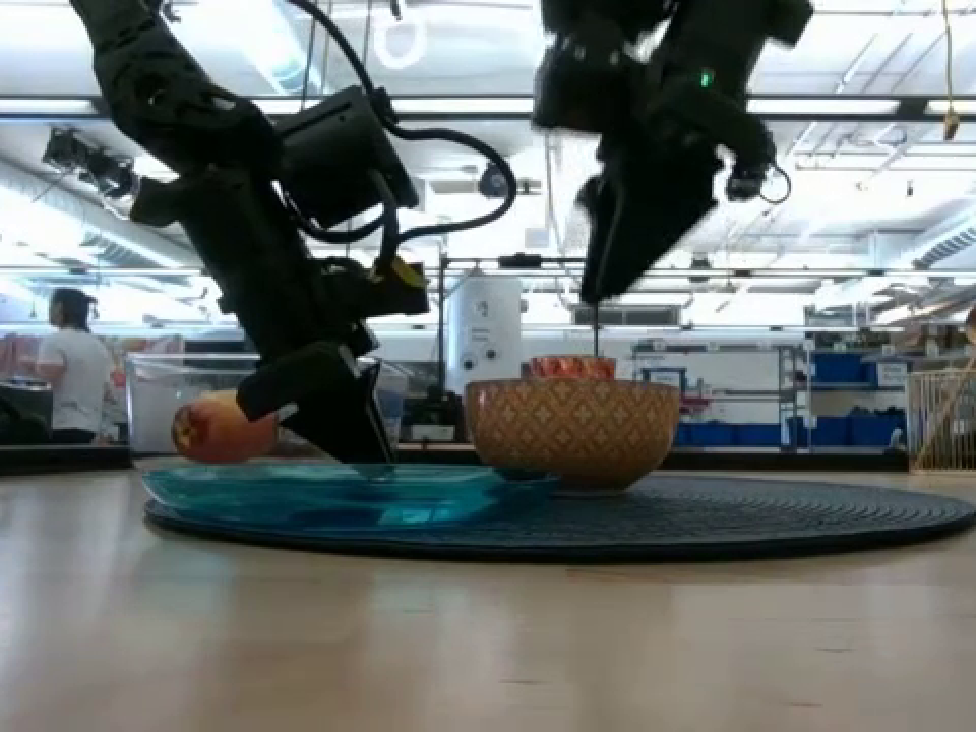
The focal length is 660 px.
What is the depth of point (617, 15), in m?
0.39
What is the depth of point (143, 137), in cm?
37.2
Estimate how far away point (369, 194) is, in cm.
39.3
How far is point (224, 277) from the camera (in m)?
0.38
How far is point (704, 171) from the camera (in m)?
0.34
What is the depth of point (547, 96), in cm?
35.7
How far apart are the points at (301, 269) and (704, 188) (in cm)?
23.0
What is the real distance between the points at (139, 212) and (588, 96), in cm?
25.9
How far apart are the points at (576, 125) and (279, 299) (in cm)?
20.2
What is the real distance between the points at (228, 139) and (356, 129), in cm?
8.6
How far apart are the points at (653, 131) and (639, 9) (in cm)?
8.6
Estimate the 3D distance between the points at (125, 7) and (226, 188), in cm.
13.0
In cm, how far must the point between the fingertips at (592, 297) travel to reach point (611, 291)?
2.4
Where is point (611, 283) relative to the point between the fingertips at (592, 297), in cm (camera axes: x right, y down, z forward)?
0.9, -0.5, -2.3
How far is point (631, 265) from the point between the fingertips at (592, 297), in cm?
3.5
